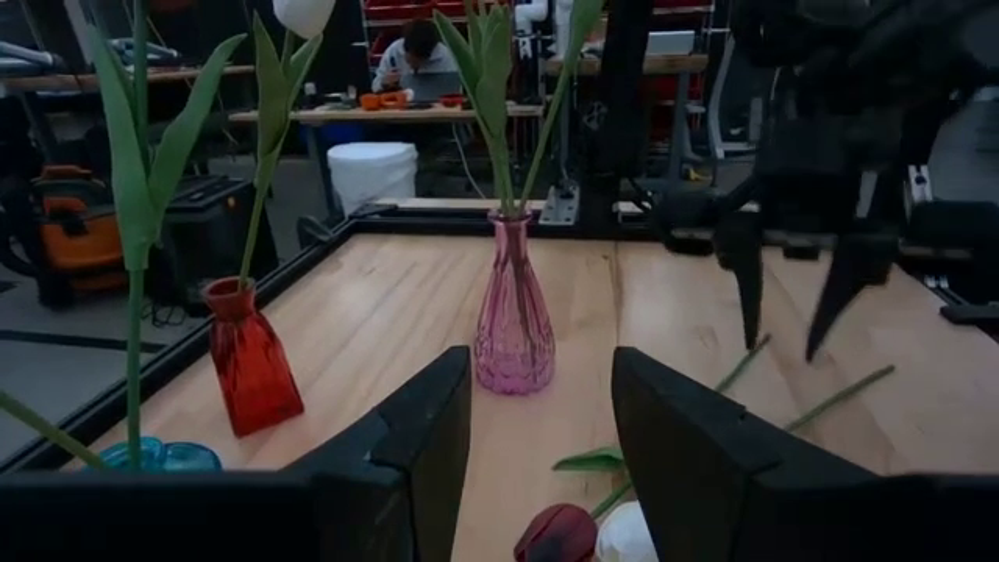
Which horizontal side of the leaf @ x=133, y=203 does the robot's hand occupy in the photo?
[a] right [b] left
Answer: a
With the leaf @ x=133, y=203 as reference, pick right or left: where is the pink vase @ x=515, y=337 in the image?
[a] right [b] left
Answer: a
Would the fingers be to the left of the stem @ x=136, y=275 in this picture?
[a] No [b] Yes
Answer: a
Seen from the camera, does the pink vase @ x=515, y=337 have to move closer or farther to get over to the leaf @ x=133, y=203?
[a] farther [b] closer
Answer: b
